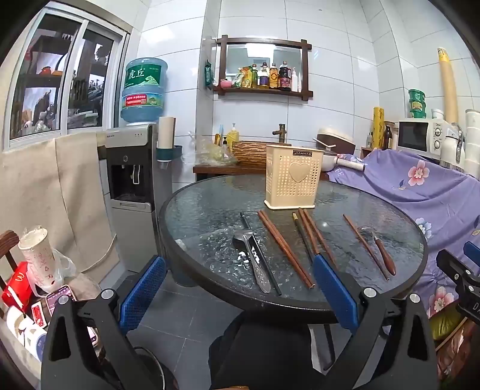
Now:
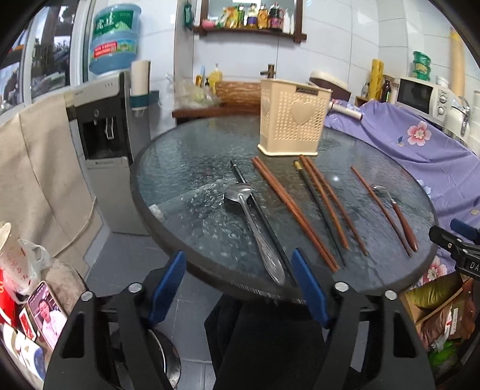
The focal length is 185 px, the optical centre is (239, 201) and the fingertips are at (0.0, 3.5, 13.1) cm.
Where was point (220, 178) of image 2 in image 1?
[231, 225]
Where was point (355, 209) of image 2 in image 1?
[339, 247]
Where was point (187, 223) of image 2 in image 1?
[203, 253]
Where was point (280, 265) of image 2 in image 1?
[269, 283]
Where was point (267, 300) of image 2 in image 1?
[256, 303]
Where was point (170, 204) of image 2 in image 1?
[191, 240]
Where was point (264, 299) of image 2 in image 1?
[254, 302]
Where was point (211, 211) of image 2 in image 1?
[222, 247]
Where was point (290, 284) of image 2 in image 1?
[274, 294]
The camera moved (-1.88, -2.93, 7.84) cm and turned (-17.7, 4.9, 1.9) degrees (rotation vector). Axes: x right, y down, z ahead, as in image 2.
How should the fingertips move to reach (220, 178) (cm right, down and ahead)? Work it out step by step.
Match in image 1: (231, 225)
Lens distortion: small
Corrected for the turn = (231, 225) rotated by (17.7, -4.9, -1.9) degrees = (215, 168)
Parallax in y = 168 - 178 = -10 px
Pixels from centre = 168 - 201 = -33 px
Depth = (focal length * move down - pixels from centre * move ahead) / parallax = (185 * (-2.93) - (-33) * 7.84) / (-10) = (-542.05 - (-258.72)) / (-10) = -283.33 / (-10) = 28.3 cm
Right of the camera = (x - centre x) * depth / focal length = (220 - 239) * 28.3 / 185 = -2.9 cm
Down from the camera = (y - centre y) * depth / focal length = (178 - 201) * 28.3 / 185 = -3.5 cm
From the fingertips = (right, down, depth) - fingertips = (-2.9, -3.5, 28.3) - (0.0, 3.5, 13.1) = (-2.9, -7.0, 15.2) cm
Between the fingers? no
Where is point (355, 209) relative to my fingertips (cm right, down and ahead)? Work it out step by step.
Match in image 1: (339, 247)
Lens distortion: too large to triangulate
Depth by eye ≈ 24.0 cm
Right of the camera ≈ 17.6 cm
Down from the camera ≈ 1.1 cm
From the fingertips = (right, down, depth) - fingertips = (17.6, 1.1, 24.0) - (0.0, 3.5, 13.1) = (17.6, -2.4, 10.9) cm
Between the fingers? no
